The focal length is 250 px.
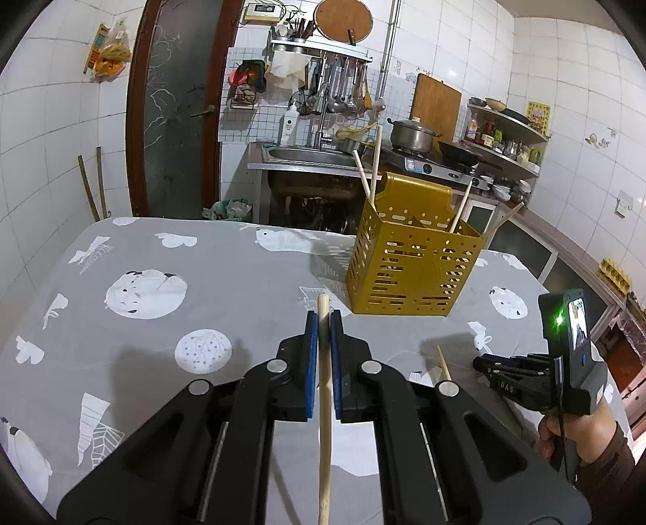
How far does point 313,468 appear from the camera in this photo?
14.5cm

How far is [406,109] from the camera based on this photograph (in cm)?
141.0

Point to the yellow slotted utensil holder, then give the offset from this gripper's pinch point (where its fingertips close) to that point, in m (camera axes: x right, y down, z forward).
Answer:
(412, 275), offset (0.107, -0.013, 0.154)

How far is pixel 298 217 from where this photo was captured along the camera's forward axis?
139.6 cm

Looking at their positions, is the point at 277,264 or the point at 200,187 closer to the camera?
the point at 277,264

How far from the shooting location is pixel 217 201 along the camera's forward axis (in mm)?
1465

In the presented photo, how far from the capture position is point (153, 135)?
1.116 meters

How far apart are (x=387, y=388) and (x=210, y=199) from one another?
161.4 centimetres

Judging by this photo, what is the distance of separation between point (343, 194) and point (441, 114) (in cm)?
112.5

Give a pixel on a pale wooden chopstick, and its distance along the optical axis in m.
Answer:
[325,404], 0.104 m

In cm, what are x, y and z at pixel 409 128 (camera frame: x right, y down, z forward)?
(45.8, -68.7, 114.7)

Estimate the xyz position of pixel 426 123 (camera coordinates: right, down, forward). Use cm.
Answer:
(73.4, -94.7, 147.5)

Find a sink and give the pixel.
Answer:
(307, 156)

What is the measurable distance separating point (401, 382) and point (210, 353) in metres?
0.215

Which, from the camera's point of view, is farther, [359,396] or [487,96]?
[487,96]

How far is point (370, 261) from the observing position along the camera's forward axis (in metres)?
0.272

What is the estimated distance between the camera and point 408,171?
1119 millimetres

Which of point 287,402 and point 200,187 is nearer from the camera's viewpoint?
point 287,402

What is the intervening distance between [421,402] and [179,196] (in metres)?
1.696

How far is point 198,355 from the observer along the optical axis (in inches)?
8.44
